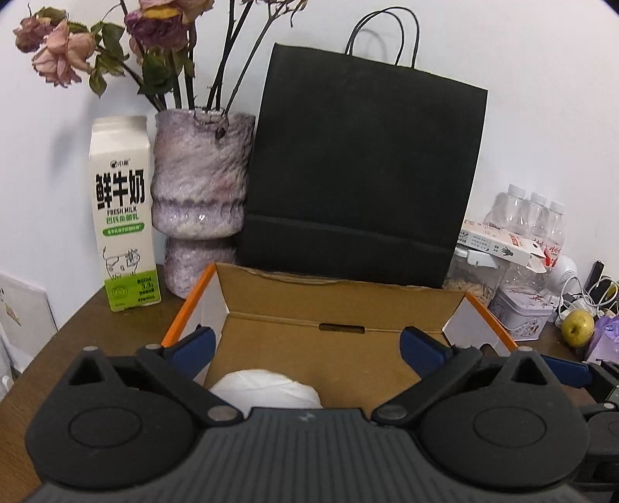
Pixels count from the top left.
Input: The surface at <240, 155> and the surface at <153, 41>: which is further from the camera? Answer in a sentence.
Output: I think the surface at <240, 155>.
Input: The surface at <496, 312> is how far from the camera (m)? No need to be exact. Tell me briefly.
Output: 0.38 meters from the camera.
Input: What's the depth of the surface at <297, 163> in this frame (m)? No need to be exact. Tell me briefly.
Output: Depth: 0.29 meters.
Input: What's the depth of the surface at <340, 235> in this frame (m)? No need to be exact. Tell me briefly.
Output: Estimated at 0.32 meters.
Input: How far do you reckon the surface at <244, 142> is from the surface at <496, 312> (m)? No need to be exact. Tell me briefly.
Output: About 0.43 meters.
Input: Please tell me the depth of the surface at <244, 142> as seen from the camera. Measure in m. No need to be exact. Answer in a sentence.
Output: It's 0.29 meters away.
Input: 0.4 meters — is the surface at <370, 60> closer than that to the camera? Yes or no?
Output: yes
